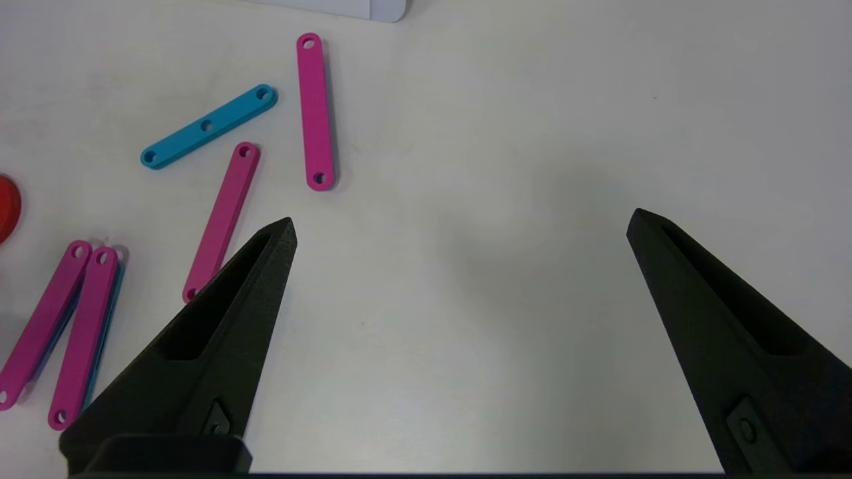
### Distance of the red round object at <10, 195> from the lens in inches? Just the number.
13.6

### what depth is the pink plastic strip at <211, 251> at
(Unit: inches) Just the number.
12.5

